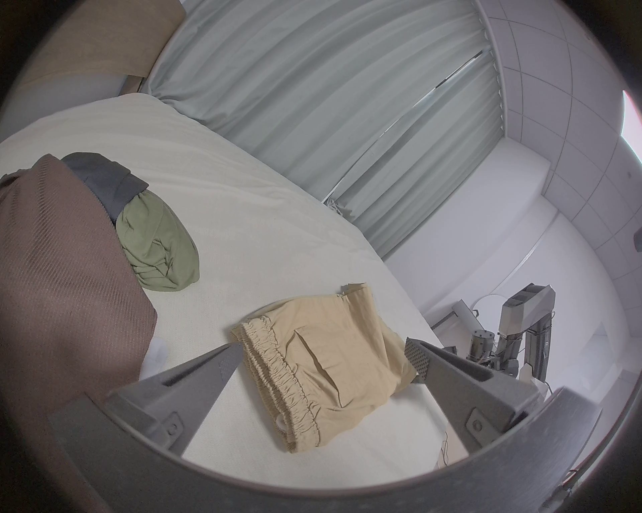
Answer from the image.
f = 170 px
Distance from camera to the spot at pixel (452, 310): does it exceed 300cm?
no
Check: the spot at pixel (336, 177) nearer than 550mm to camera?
no
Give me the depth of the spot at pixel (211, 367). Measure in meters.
about 0.060m
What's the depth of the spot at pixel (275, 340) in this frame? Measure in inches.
about 7.1in
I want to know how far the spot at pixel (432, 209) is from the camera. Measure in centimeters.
about 192.6cm
